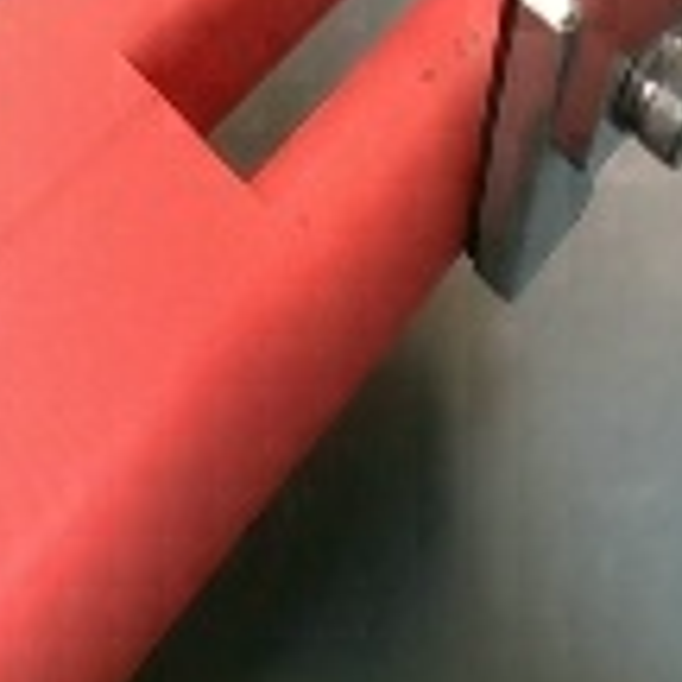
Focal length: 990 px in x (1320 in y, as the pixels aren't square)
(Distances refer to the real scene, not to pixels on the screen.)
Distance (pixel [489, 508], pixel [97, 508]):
6.9cm
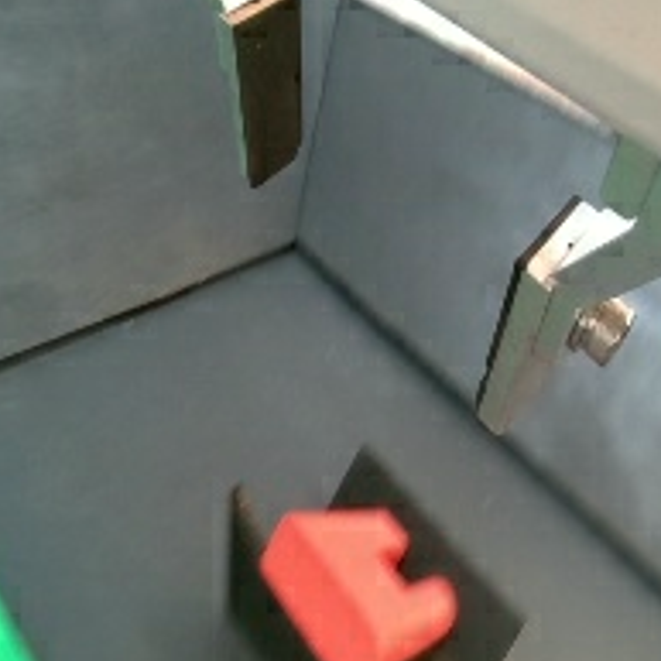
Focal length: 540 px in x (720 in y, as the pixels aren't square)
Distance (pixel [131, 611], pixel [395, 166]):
36.1cm
